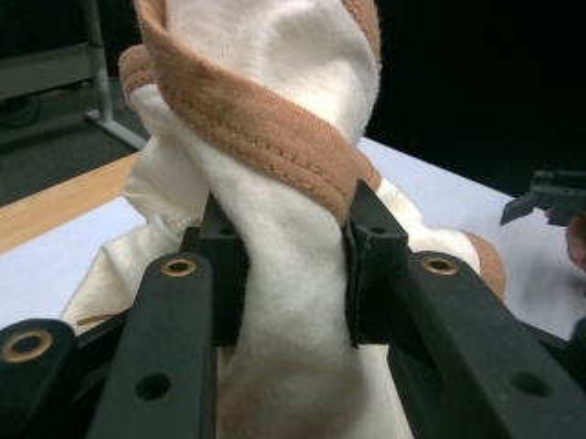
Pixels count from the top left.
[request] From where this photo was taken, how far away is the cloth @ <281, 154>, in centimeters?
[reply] About 8.0 centimeters.
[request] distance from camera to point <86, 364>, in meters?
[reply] About 0.065 meters.
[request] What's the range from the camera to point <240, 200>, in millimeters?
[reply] About 81 millimeters.
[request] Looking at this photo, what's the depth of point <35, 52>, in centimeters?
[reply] About 156.2 centimeters.
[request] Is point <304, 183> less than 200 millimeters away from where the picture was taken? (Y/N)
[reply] Y.
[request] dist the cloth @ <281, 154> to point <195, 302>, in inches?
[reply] About 1.3 inches.
